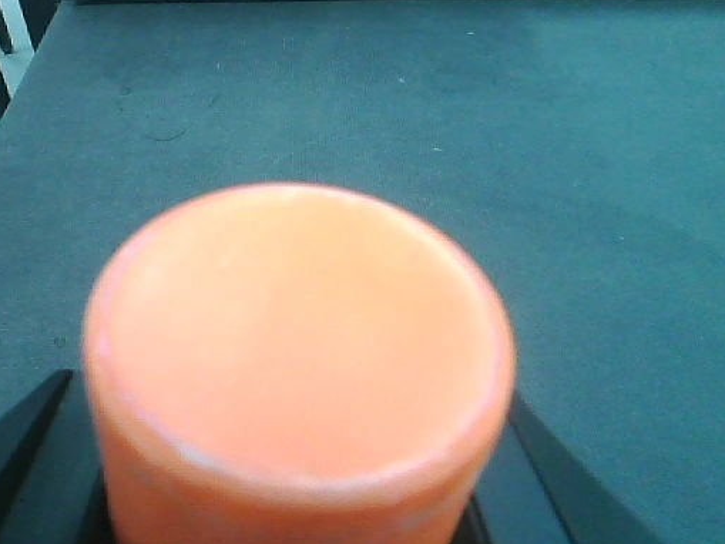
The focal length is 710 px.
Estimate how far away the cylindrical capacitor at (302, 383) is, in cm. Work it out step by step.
True size ≈ 4.6 cm
Opposite edges: (87, 383), (513, 383)
Apparent size = 513 − 87 = 426 px
Depth = focal length × true size ÷ apparent size = 710 × 4.6 ÷ 426 = 7.7 cm
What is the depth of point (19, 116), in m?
0.70
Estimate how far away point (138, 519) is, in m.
0.08
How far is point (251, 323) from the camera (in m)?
0.08
